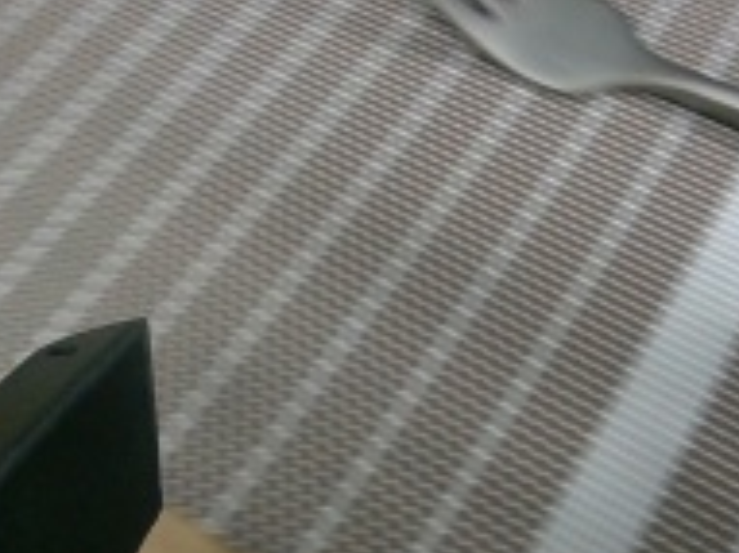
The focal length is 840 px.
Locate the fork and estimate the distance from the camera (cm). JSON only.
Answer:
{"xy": [590, 32], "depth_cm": 14.7}

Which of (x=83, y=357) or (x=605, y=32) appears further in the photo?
(x=605, y=32)

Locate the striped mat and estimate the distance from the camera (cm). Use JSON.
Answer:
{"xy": [415, 349], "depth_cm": 12.2}

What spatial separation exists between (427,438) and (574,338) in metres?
0.026

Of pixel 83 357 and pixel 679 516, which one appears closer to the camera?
pixel 83 357

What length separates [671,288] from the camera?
4.89 inches

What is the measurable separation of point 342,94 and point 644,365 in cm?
6.8

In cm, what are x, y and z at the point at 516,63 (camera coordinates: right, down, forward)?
(2.5, -3.6, 14.5)

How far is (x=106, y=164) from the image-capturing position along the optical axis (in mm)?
143

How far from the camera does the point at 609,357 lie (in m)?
0.120

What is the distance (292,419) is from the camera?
11.8cm

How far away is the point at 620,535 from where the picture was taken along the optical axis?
0.107m

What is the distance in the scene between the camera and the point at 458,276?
0.128 metres

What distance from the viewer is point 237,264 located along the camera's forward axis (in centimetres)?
13.1

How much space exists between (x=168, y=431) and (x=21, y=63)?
78 mm

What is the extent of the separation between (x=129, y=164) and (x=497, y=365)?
70mm

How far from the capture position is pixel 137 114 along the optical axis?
0.148 m

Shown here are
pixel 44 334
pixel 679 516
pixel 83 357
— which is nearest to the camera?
pixel 83 357

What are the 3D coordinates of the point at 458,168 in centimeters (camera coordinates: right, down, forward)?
(1.5, -1.7, 13.8)
